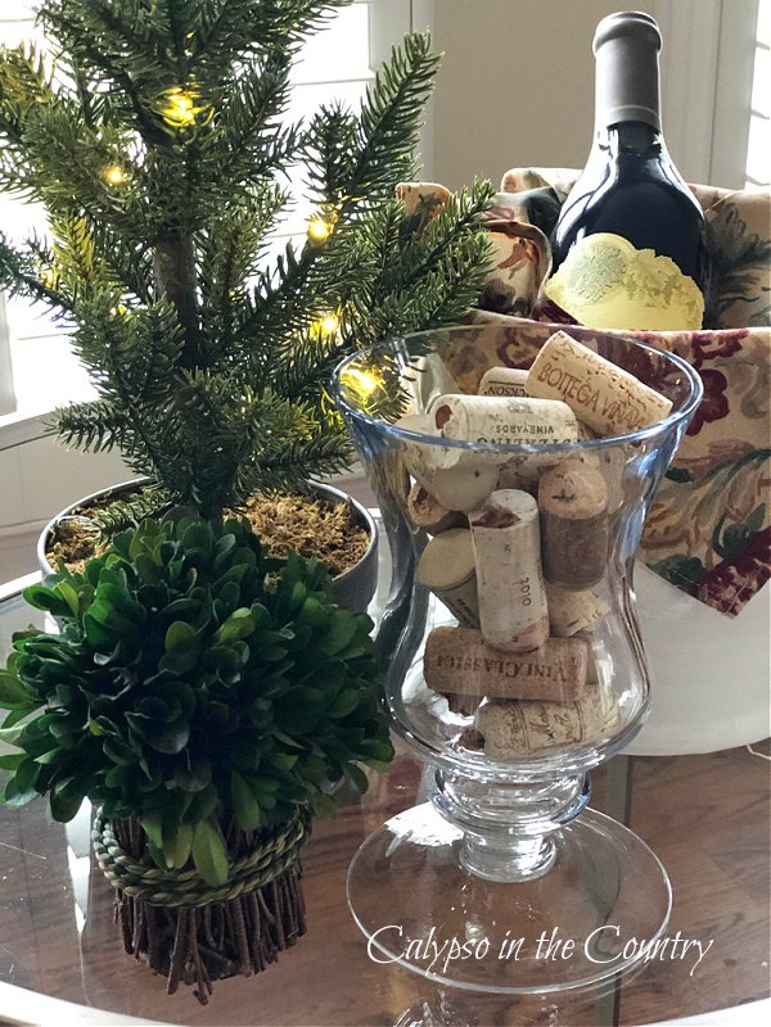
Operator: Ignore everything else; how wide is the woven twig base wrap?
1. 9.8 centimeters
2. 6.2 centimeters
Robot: 2
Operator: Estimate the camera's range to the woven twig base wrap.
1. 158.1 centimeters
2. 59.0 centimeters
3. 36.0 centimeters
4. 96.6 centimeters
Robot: 2
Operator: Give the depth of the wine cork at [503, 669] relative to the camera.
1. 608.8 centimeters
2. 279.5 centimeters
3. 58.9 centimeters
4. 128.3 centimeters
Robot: 3
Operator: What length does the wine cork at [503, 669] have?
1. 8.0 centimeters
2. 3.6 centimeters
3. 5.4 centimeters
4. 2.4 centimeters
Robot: 3
